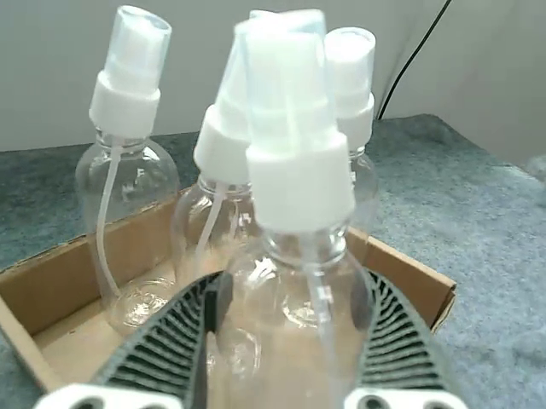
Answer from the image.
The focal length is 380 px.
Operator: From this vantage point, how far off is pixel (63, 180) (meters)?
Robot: 0.306
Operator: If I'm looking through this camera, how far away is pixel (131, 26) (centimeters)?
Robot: 12.8
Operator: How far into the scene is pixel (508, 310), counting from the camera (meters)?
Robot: 0.233
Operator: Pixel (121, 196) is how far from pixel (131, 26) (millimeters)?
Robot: 67
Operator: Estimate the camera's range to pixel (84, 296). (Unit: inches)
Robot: 8.1
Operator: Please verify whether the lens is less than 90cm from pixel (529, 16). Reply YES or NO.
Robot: YES
